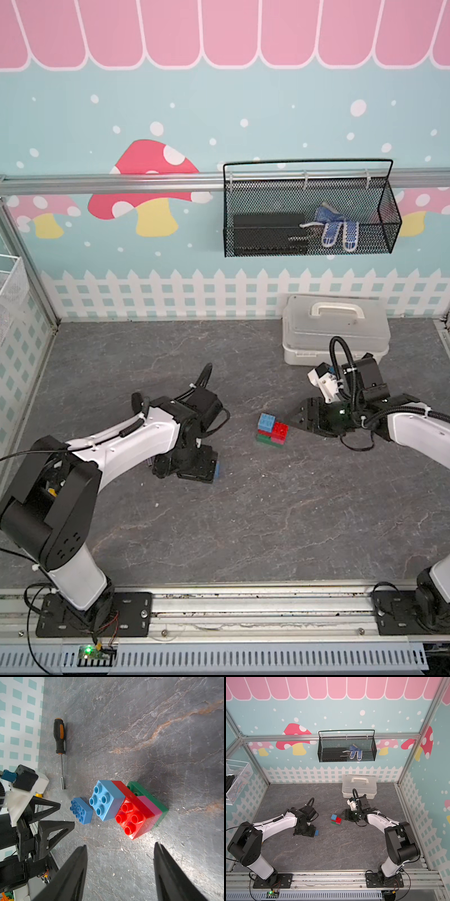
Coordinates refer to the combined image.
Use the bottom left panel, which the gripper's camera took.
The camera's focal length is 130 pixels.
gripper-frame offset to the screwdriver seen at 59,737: Left 7.0 in, up 1.6 in, forward 12.7 in
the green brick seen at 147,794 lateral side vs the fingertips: Right
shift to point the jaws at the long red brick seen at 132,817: Right 0.4 in, up 0.0 in
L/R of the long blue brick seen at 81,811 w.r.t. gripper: Left
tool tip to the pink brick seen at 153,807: 2.9 in
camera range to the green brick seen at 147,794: 7.0 in
